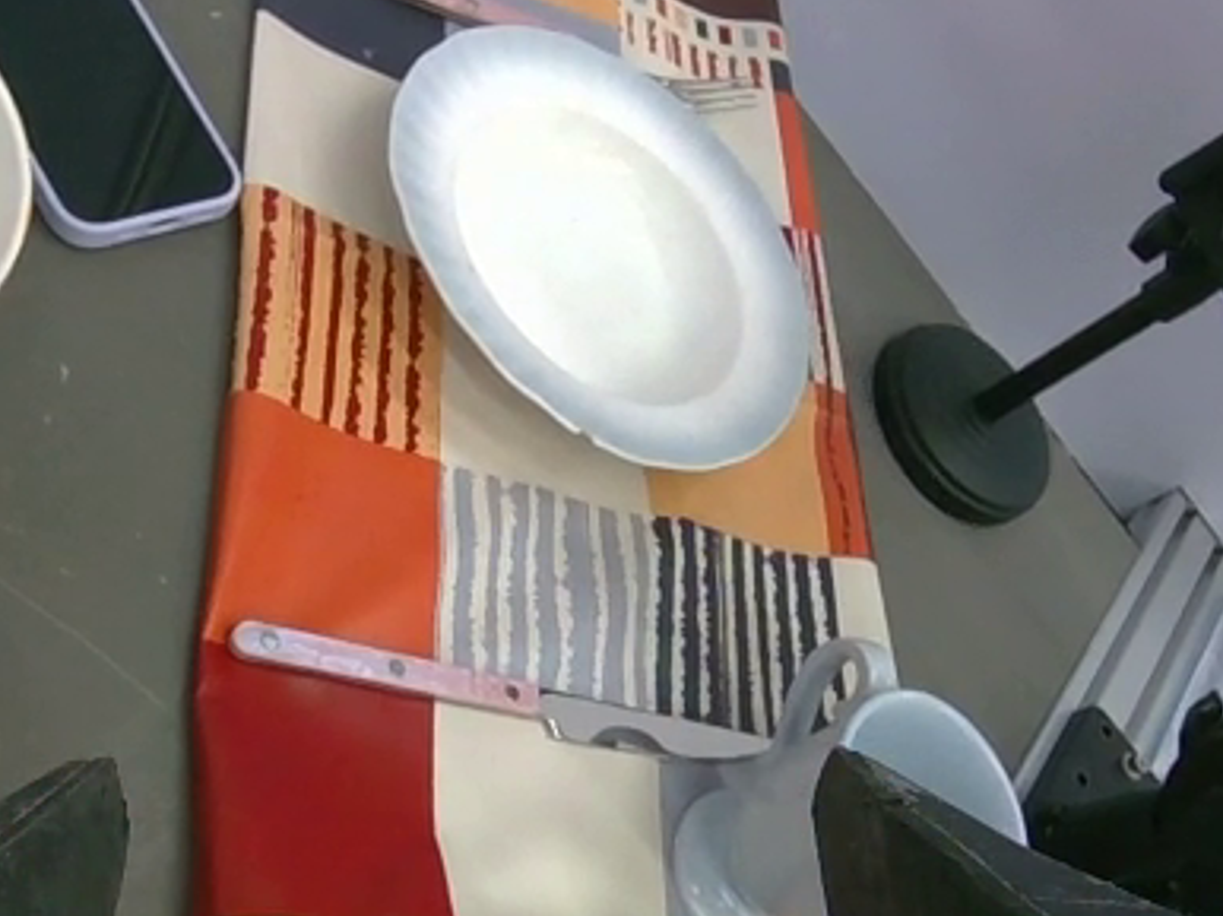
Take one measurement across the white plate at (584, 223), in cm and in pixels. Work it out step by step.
True span ≈ 20.5 cm
Edge pixels: (429, 56), (771, 435)
Span in pixels = sqrt((771 - 429)^2 + (435 - 56)^2) = 510 px
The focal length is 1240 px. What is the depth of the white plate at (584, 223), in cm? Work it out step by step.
Depth = focal length * true span / span in pixels = 1240 * 20.5 / 510 = 49.8 cm
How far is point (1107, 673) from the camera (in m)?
0.647
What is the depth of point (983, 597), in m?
0.616
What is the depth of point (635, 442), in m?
0.475
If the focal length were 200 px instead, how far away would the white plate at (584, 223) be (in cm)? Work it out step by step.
Depth = focal length * true span / span in pixels = 200 * 20.5 / 510 = 8.0 cm
